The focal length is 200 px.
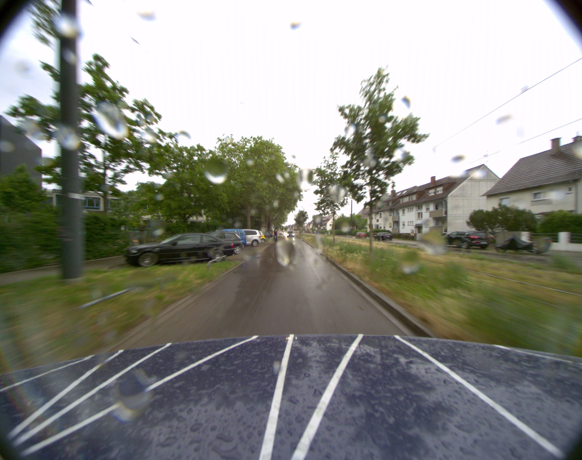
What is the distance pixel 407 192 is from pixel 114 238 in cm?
5544

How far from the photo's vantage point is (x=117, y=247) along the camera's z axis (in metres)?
10.9

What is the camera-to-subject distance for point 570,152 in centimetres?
2073

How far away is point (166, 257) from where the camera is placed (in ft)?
27.3

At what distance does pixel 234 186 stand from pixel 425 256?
796 inches

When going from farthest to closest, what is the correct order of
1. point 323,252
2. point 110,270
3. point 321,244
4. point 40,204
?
point 40,204 > point 321,244 > point 323,252 > point 110,270

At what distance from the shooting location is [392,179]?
267 inches

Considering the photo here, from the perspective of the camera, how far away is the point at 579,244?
1457 cm

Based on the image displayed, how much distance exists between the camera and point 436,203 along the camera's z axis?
35.5 m

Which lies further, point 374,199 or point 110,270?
point 110,270

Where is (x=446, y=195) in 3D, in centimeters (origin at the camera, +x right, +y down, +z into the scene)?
(2453, -590, 3255)

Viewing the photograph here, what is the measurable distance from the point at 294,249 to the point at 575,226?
20.6 metres

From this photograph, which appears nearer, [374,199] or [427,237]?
[374,199]

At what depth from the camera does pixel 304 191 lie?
1097 inches

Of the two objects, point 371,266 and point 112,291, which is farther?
point 371,266

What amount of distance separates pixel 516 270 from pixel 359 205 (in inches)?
293

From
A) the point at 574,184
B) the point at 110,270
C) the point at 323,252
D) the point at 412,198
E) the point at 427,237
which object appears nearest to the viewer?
the point at 110,270

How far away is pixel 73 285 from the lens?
16.4ft

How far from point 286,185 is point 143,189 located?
53.3 feet

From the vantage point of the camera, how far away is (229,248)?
10253 mm

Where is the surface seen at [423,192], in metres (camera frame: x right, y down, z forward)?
(26.03, -7.97, 40.55)

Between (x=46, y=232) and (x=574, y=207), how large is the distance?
35752mm

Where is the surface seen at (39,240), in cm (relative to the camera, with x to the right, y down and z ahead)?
(-918, 29, 743)
